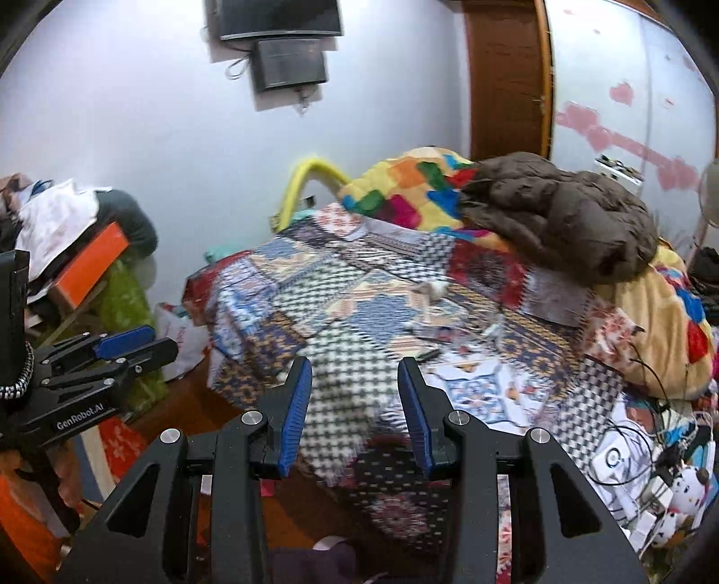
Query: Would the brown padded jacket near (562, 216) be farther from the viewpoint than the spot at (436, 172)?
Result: No.
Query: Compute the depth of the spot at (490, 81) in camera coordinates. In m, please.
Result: 1.818 m from the camera.
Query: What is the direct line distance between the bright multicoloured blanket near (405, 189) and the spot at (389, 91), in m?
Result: It's about 1.309 m.
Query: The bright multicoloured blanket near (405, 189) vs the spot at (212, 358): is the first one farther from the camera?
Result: Yes.
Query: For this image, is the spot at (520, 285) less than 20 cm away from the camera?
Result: No.
